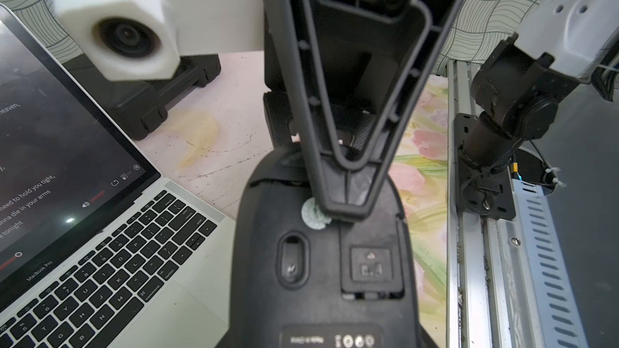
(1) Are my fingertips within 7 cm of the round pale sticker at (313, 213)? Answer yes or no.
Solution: Yes.
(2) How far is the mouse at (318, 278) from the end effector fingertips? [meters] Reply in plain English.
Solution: The gap from the gripper tips to the mouse at (318, 278) is around 0.038 m.
